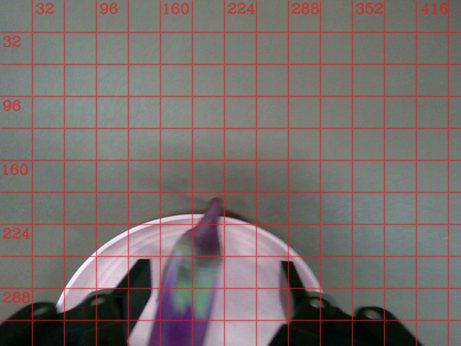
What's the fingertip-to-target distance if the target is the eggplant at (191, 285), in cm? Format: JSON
{"value_cm": 1.4}
